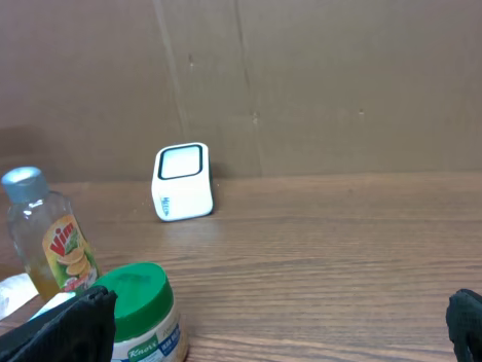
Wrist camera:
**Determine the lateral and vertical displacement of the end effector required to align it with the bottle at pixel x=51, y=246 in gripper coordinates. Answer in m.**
It's 0.233 meters left and 0.118 meters down.

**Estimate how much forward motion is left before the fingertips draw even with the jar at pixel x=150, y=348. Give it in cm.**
It's 10.9 centimeters.

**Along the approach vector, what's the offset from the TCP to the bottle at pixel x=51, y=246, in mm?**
I'd say 194 millimeters.

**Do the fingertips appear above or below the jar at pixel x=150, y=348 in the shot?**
In the shot, the fingertips are above the jar at pixel x=150, y=348.

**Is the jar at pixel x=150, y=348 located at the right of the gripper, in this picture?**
No.

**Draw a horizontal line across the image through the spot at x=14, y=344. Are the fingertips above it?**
Yes.

